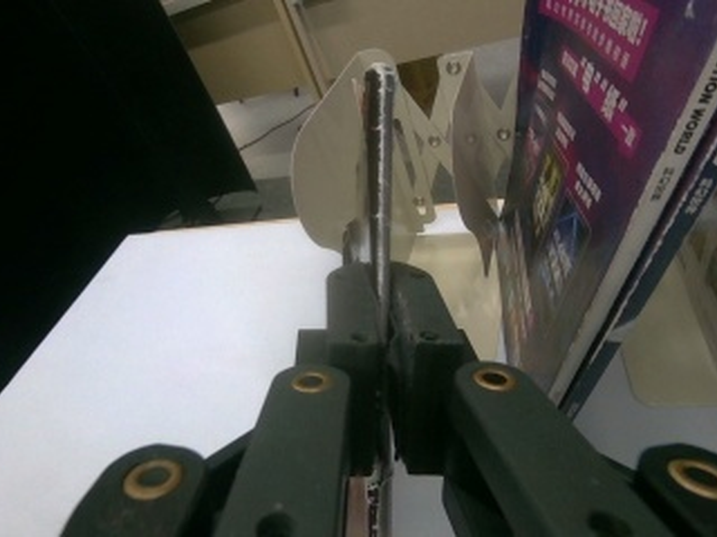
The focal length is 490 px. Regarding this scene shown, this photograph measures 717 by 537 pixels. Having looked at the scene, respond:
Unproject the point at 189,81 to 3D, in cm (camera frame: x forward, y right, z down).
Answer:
(137.2, -48.7, -53.8)

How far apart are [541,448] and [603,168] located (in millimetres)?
160

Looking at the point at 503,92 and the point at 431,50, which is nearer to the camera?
the point at 431,50

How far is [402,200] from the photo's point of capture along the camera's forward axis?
418 mm

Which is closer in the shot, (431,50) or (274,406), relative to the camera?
(274,406)

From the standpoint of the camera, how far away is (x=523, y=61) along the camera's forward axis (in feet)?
0.965

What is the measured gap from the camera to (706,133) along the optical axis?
13.4 cm

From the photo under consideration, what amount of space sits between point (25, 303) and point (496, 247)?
4.329ft

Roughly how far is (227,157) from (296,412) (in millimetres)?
1596

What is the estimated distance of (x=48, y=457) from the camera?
40.0cm

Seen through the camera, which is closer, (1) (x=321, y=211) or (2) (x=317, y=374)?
(2) (x=317, y=374)

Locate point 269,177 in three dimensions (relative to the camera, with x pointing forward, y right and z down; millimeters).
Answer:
(1998, -368, -374)

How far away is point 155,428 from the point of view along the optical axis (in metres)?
0.385

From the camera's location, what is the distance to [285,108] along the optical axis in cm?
244.8

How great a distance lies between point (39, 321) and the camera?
50.57 inches

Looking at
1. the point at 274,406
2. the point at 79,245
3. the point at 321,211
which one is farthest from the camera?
the point at 79,245

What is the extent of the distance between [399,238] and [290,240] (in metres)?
0.138

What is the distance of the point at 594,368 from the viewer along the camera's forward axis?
210 mm

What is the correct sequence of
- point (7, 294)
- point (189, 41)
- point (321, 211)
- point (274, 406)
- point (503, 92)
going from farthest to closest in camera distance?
1. point (503, 92)
2. point (189, 41)
3. point (7, 294)
4. point (321, 211)
5. point (274, 406)

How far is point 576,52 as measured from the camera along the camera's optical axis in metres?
0.223

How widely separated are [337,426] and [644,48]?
16.1 centimetres

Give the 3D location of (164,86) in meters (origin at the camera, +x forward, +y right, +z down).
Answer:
(1.397, -0.570, -0.537)

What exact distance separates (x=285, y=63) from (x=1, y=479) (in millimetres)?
1560
